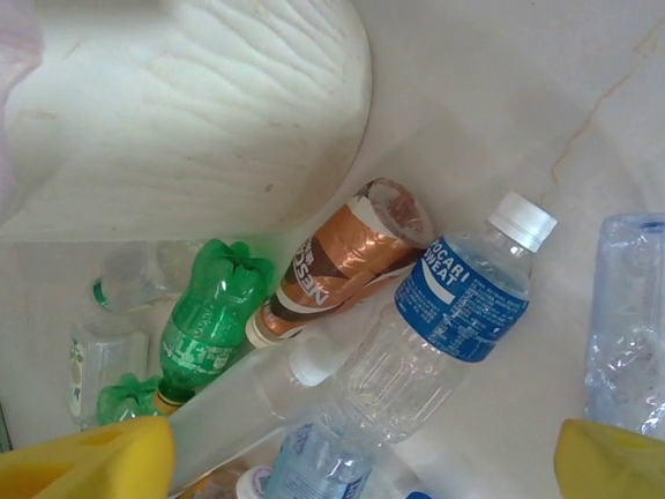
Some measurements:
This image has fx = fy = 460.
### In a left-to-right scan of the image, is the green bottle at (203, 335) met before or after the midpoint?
Before.

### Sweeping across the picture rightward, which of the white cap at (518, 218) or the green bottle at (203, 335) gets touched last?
The white cap.

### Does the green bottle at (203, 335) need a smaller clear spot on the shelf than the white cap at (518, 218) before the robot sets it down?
No.

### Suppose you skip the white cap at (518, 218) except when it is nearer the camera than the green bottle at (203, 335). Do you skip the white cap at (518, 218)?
No.

